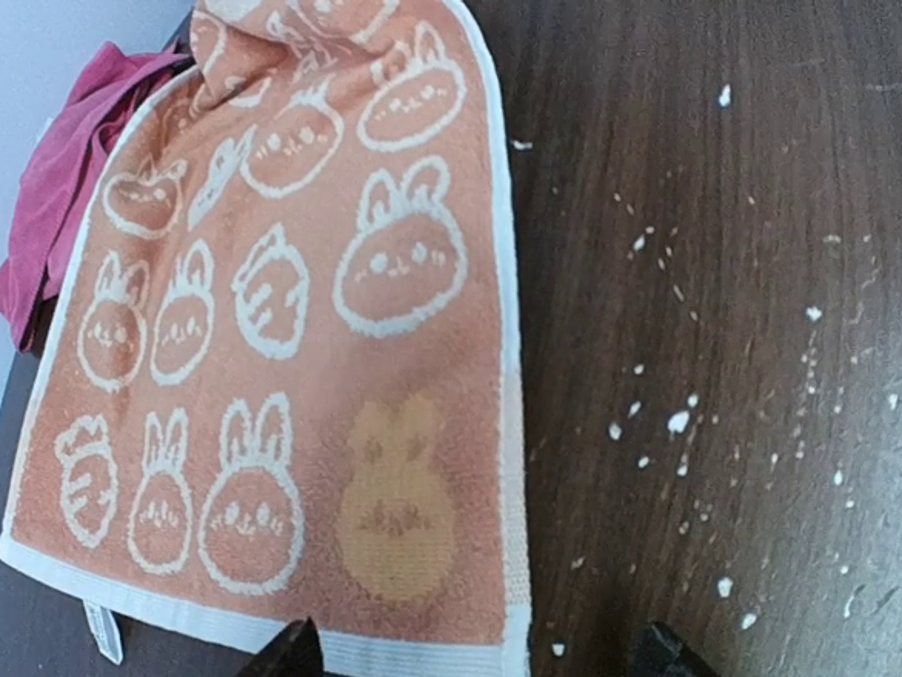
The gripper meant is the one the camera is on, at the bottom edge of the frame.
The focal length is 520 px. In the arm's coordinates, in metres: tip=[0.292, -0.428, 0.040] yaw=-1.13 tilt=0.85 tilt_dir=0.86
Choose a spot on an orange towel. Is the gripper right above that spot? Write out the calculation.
Orange towel: at (270, 439)
Spot straight below the gripper: (522, 634)
Error right in the image: about -0.089 m
Error up in the image: about 0.056 m
Image right, in the arm's axes = (cos(yaw), sin(yaw)) = (cos(-1.13), sin(-1.13)) = (0.427, -0.904)
Image up, in the arm's axes = (-sin(yaw), cos(yaw)) = (0.904, 0.427)
Move = error right * image right + error up * image up = -0.089 * (0.427, -0.904) + 0.056 * (0.904, 0.427) = (0.013, 0.104) m
New position = tip + move = (0.292, -0.428) + (0.013, 0.104) = (0.305, -0.324) m
Length of the move = sqrt(0.013^2 + 0.104^2) = 0.105 m
Lined up (within 0.02 m)? 0.105 >= 0.02, so no
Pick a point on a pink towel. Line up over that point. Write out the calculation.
Pink towel: at (31, 254)
Spot straight below the gripper: (522, 634)
Error right in the image: about -0.370 m
Error up in the image: about 0.210 m
Image right, in the arm's axes = (cos(yaw), sin(yaw)) = (cos(-1.13), sin(-1.13)) = (0.427, -0.904)
Image up, in the arm's axes = (-sin(yaw), cos(yaw)) = (0.904, 0.427)
Move = error right * image right + error up * image up = -0.370 * (0.427, -0.904) + 0.210 * (0.904, 0.427) = (0.032, 0.424) m
New position = tip + move = (0.292, -0.428) + (0.032, 0.424) = (0.324, -0.004) m
Length of the move = sqrt(0.032^2 + 0.424^2) = 0.425 m
Lined up already (within 0.02 m)? 0.425 >= 0.02, so no
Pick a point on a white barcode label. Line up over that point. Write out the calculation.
White barcode label: at (103, 623)
Spot straight below the gripper: (522, 634)
Error right in the image: about -0.191 m
Error up in the image: about -0.026 m, ignoring height (the point only appears above the landing spot because of the viewpoint)
Image right, in the arm's axes = (cos(yaw), sin(yaw)) = (cos(-1.13), sin(-1.13)) = (0.427, -0.904)
Image up, in the arm's axes = (-sin(yaw), cos(yaw)) = (0.904, 0.427)
Move = error right * image right + error up * image up = -0.191 * (0.427, -0.904) + (-0.026) * (0.904, 0.427) = (-0.105, 0.162) m
New position = tip + move = (0.292, -0.428) + (-0.105, 0.162) = (0.187, -0.266) m
Length of the move = sqrt((-0.105)^2 + 0.162^2) = 0.193 m
Lined up already (within 0.02 m)? 0.193 >= 0.02, so no
